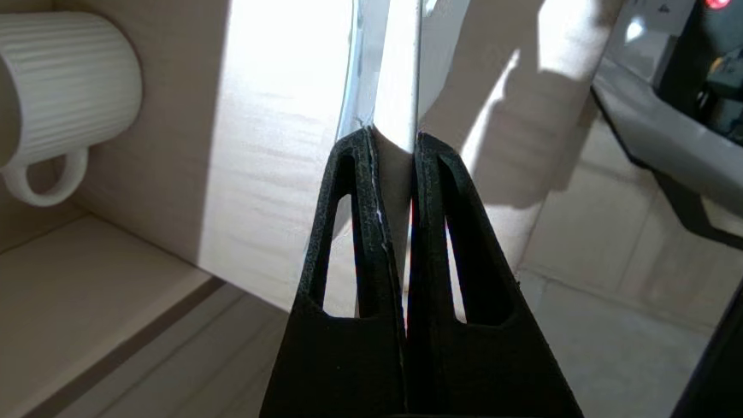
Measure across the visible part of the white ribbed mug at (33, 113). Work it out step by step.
Real size ≈ 12.2 cm
Opposite edges: (29, 13), (38, 206)
Apparent size = √((38 - 29)² + (206 - 13)²) = 193 px
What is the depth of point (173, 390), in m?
0.354
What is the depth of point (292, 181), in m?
0.351
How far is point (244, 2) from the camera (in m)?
0.332
